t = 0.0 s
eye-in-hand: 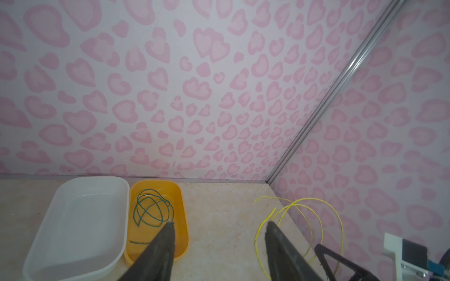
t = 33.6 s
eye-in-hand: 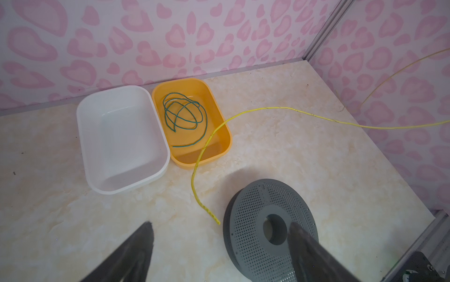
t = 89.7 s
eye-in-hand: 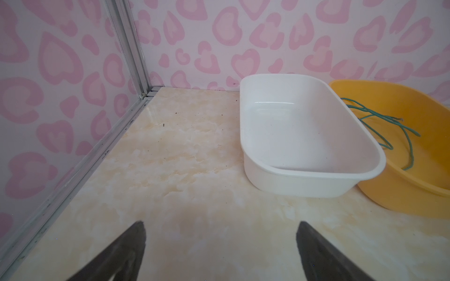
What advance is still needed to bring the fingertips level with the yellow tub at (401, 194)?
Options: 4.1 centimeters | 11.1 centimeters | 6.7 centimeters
6.7 centimeters
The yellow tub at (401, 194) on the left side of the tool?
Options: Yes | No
No
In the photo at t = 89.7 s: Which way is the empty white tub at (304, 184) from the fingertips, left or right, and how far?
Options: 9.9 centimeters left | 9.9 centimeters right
9.9 centimeters right
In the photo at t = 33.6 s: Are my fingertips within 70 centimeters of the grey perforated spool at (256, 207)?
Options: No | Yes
Yes
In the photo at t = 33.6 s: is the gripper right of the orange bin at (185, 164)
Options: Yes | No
Yes
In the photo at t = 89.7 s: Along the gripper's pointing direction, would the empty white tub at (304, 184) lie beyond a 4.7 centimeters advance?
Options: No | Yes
Yes
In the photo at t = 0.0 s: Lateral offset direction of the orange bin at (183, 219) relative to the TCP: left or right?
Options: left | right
left
